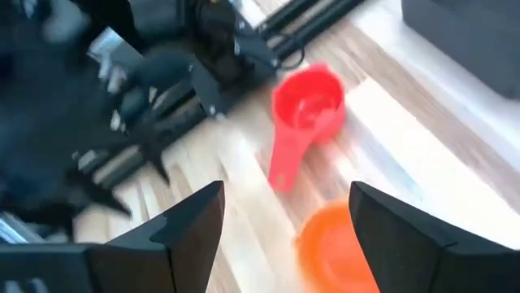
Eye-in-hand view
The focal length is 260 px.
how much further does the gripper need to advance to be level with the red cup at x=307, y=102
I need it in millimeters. Something like 237 mm.
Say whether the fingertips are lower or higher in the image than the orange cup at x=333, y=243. In the image, the fingertips appear higher than the orange cup at x=333, y=243.
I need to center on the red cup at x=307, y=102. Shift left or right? I'm going with right.
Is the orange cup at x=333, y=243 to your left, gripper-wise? no
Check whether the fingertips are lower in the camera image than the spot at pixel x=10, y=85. Yes.
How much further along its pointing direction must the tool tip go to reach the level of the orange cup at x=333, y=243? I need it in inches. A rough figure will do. About 5 in.
